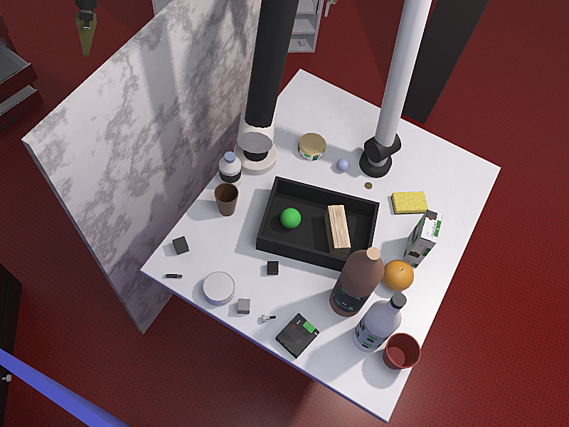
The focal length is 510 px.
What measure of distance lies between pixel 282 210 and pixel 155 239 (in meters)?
0.551

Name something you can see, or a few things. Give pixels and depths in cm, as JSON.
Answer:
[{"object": "can", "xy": [311, 146], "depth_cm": 153.5}, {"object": "bottle", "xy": [230, 169], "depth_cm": 139.8}, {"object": "sponge", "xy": [409, 203], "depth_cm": 148.1}, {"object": "box", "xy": [422, 238], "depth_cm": 126.8}]

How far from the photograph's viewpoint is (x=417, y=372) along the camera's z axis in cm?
219.7

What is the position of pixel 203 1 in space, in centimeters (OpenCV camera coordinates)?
(-20.4, -53.4, 128.3)

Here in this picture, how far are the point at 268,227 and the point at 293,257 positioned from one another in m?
0.116

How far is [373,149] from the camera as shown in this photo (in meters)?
1.454

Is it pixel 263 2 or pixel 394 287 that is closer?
pixel 263 2

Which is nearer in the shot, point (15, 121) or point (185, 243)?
point (185, 243)

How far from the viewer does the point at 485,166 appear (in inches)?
62.89

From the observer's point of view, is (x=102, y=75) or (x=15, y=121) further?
(x=15, y=121)

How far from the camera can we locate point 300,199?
1.481 metres

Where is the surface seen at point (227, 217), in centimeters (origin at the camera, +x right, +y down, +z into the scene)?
(-16.2, 1.1, 143.7)

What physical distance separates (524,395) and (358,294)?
1462 mm

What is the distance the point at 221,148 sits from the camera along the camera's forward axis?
6.263 feet

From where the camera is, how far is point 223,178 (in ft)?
4.714

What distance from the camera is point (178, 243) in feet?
4.428

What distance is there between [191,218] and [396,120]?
0.622 metres

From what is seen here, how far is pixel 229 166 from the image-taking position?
1394 mm
